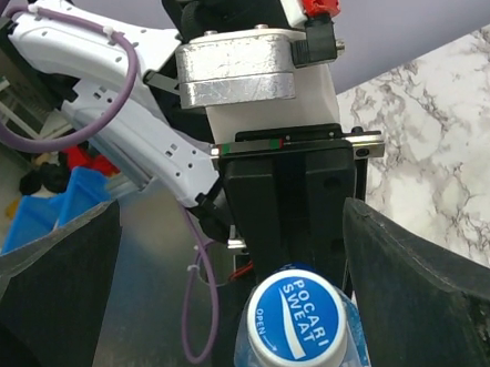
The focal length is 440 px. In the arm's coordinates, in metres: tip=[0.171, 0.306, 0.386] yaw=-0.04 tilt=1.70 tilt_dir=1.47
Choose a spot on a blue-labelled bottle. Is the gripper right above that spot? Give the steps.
Blue-labelled bottle: pixel (302, 364)
Spot straight below the gripper: below the picture
Offset right in the picture ≈ 0.013 m
Offset up in the picture ≈ -0.048 m (measured parallel to the ground, though from here the point appears above the landing spot)
Picture right, in the arm's axes = (cos(yaw), sin(yaw)) = (cos(-0.04), sin(-0.04)) = (0.999, -0.040)
Picture up, in the arm's axes = (-sin(yaw), cos(yaw)) = (0.040, 0.999)
Move = offset right × picture right + offset up × picture up = 0.013 × (0.999, -0.040) + (-0.048) × (0.040, 0.999) = (0.011, -0.048) m
New position = tip + move = (0.171, 0.306) + (0.011, -0.048) = (0.182, 0.258) m
Distance to move = √(0.011² + (-0.048)²) = 0.049 m
Lined up (within 0.02 m)? 0.049 ≥ 0.02, so no
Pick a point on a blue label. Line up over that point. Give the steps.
Blue label: pixel (296, 309)
Spot straight below the gripper: below the picture
Offset right in the picture ≈ 0.014 m
Offset up in the picture ≈ -0.033 m (measured parallel to the ground, though from here the point appears above the landing spot)
Picture right, in the arm's axes = (cos(yaw), sin(yaw)) = (cos(-0.04), sin(-0.04)) = (0.999, -0.040)
Picture up, in the arm's axes = (-sin(yaw), cos(yaw)) = (0.040, 0.999)
Move = offset right × picture right + offset up × picture up = 0.014 × (0.999, -0.040) + (-0.033) × (0.040, 0.999) = (0.013, -0.034) m
New position = tip + move = (0.171, 0.306) + (0.013, -0.034) = (0.184, 0.272) m
Distance to move = √(0.013² + (-0.034)²) = 0.036 m
Already lined up (within 0.02 m)? 0.036 ≥ 0.02, so no
